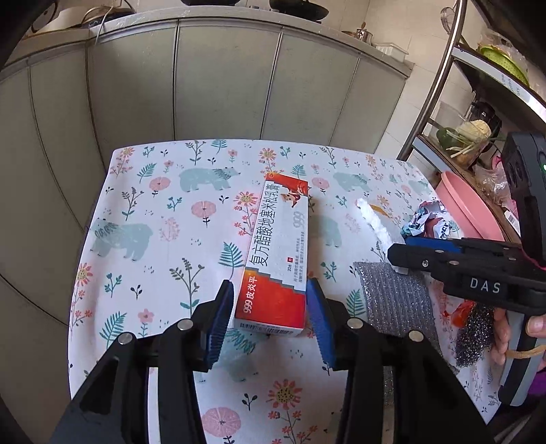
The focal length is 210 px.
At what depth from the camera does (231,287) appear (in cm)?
11.2

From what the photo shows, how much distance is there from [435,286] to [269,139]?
958mm

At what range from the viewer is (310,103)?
2.765 ft

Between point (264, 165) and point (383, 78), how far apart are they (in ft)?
3.54

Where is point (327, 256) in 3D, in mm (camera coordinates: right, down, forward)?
(47, 20, 176)

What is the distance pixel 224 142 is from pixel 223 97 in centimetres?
67.3

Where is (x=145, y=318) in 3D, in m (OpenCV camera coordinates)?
(-0.083, 0.056, 0.112)

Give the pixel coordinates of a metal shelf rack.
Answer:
(444,68)

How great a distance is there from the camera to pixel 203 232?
0.17 m

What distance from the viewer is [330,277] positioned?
0.534 ft

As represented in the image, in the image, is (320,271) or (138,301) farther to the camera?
(320,271)

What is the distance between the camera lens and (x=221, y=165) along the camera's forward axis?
0.22 metres

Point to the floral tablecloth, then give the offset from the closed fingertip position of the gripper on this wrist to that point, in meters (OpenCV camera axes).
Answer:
(164, 212), offset (-0.095, -0.053, 0.039)

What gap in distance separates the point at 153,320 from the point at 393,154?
134.4cm

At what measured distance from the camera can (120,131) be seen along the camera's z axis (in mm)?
656

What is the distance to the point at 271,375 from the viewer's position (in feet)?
0.35

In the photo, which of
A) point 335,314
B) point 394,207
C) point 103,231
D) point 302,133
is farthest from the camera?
point 302,133

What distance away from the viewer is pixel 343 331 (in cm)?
7.3

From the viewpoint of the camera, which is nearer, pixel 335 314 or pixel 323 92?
pixel 335 314
